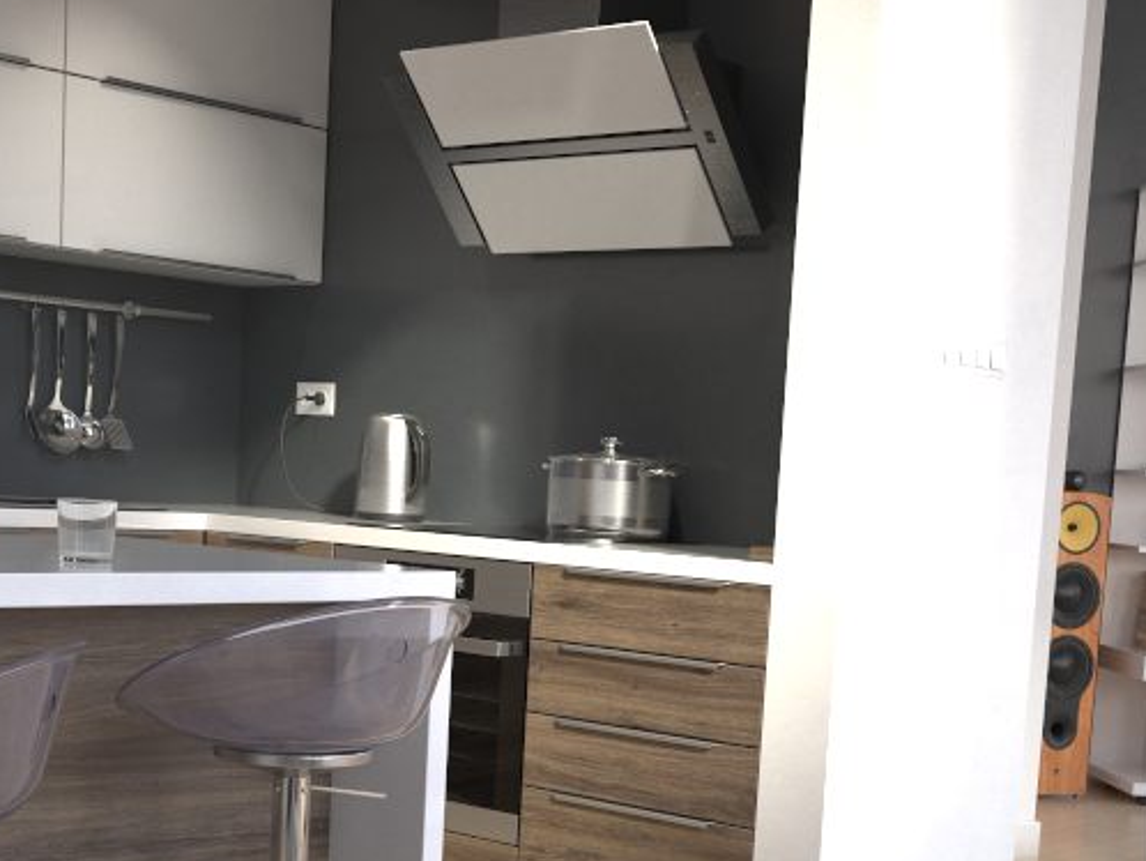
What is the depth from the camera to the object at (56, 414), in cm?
521.1
